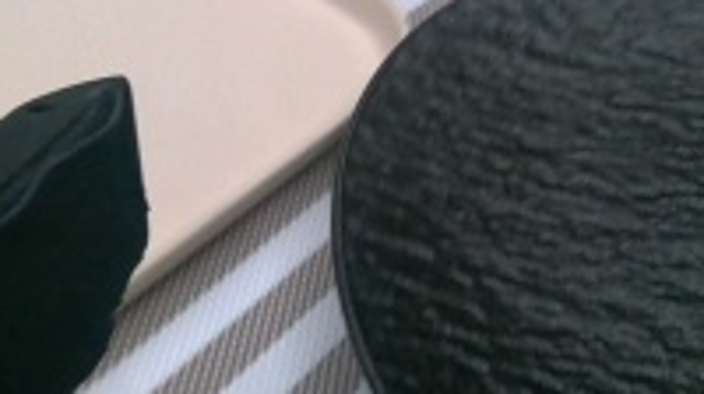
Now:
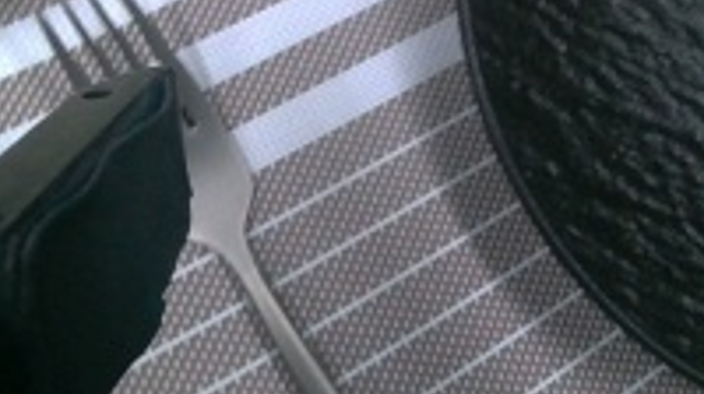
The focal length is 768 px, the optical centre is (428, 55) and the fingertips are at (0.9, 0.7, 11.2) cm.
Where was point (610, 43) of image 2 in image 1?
[534, 347]
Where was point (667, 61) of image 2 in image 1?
[599, 345]
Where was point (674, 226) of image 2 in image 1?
out of view
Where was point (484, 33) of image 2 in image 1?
[394, 378]
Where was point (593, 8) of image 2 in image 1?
[502, 317]
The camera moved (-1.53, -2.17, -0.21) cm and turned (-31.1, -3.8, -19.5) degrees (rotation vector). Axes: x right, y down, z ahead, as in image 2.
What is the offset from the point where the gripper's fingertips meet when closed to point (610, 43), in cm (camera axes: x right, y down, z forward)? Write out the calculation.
Match in image 1: (534, 347)
Lens distortion: small
Without the rotation = (534, 347) rotated by (31.1, 3.8, 19.5) degrees = (549, -50)
Shift in y = -50 - 43 = -93 px
Pixels from centre = -50 - 55 = -105 px
Depth = (focal length * move down - pixels from centre * move ahead) / shift = (768 * (-2.17) - (-105) * (-0.21)) / (-93) = (-1666.56 - 22.05) / (-93) = -1688.61 / (-93) = 18.2 cm
Right of the camera = (x - centre x) * depth / focal length = (610 - 428) * 18.2 / 768 = 4.3 cm
Down from the camera = (y - centre y) * depth / focal length = (43 - 55) * 18.2 / 768 = -0.3 cm
Offset = (right, down, depth) - fingertips = (4.3, -0.3, 18.2) - (0.9, 0.7, 11.2) = (3.4, -1.0, 7.0) cm
Would the fingertips close on that exact spot? no
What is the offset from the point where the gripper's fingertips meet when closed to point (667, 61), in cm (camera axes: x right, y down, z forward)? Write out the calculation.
Match in image 1: (599, 345)
Lens distortion: small
Without the rotation = (599, 345) rotated by (31.1, 3.8, 19.5) degrees = (608, -31)
Shift in y = -31 - 61 = -92 px
Pixels from centre = -31 - 55 = -86 px
Depth = (focal length * move down - pixels from centre * move ahead) / shift = (768 * (-2.17) - (-86) * (-0.21)) / (-92) = (-1666.56 - 18.06) / (-92) = -1684.62 / (-92) = 18.3 cm
Right of the camera = (x - centre x) * depth / focal length = (667 - 428) * 18.3 / 768 = 5.7 cm
Down from the camera = (y - centre y) * depth / focal length = (61 - 55) * 18.3 / 768 = 0.1 cm
Offset = (right, down, depth) - fingertips = (5.7, 0.1, 18.3) - (0.9, 0.7, 11.2) = (4.8, -0.6, 7.1) cm
Would the fingertips close on that exact spot? no
